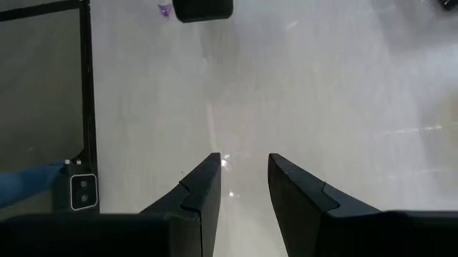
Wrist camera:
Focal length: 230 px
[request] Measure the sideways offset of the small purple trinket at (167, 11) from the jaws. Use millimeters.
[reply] left 102 mm
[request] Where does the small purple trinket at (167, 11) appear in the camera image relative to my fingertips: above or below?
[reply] above
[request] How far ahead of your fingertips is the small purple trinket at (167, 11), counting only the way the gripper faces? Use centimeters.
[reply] 30.2 cm
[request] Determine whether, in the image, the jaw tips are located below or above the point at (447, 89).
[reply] below
